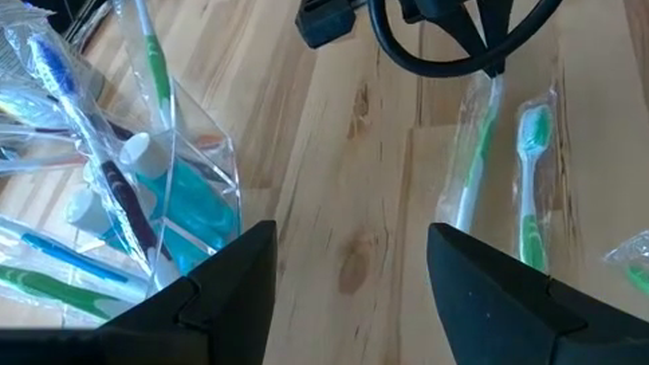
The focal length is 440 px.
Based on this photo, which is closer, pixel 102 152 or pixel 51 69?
pixel 51 69

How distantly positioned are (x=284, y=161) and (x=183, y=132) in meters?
0.078

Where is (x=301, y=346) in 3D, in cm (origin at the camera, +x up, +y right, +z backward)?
(-9.3, -1.4, -24.8)

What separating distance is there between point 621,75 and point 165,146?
0.271 meters

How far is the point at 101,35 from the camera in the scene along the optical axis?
60.2cm

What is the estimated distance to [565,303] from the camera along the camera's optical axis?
6.8cm

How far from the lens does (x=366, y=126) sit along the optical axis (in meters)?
0.312

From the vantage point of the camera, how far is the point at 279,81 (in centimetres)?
38.1

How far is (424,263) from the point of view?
24.3cm

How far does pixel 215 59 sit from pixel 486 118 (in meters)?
0.287

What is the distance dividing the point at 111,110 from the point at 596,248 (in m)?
0.467

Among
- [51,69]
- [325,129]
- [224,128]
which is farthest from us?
[224,128]

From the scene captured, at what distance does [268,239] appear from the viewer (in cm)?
9.5

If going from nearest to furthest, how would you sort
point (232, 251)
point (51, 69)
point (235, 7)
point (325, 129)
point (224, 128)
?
point (232, 251) < point (51, 69) < point (325, 129) < point (224, 128) < point (235, 7)

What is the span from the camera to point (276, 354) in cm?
25.1

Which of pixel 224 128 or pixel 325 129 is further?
pixel 224 128

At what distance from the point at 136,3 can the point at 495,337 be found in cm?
24.9

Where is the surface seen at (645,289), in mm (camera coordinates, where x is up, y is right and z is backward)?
(-46, 140, -193)

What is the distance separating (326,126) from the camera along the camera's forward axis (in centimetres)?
32.9

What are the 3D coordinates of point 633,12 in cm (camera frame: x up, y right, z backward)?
(10.5, 19.1, -27.0)

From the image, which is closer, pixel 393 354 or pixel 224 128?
pixel 393 354

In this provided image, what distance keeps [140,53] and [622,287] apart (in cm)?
29.6

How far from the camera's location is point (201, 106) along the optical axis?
0.411 meters
